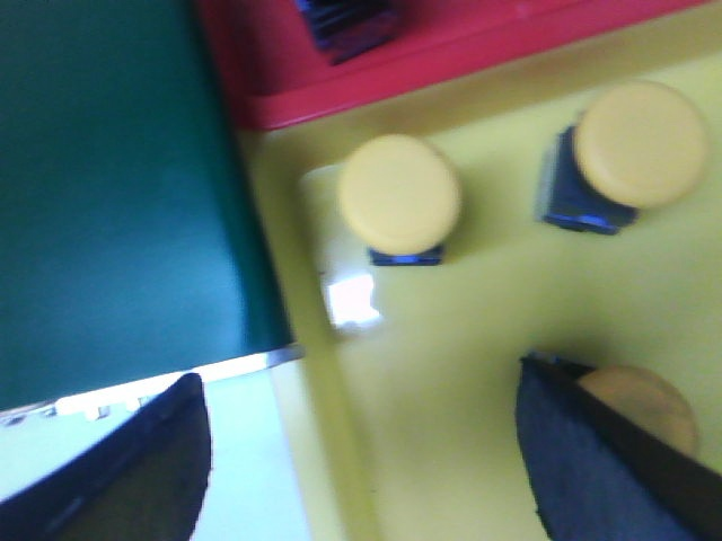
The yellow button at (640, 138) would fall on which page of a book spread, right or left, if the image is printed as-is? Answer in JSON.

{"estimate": "right"}

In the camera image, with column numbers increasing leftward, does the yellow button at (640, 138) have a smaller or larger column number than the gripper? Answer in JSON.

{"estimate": "smaller"}

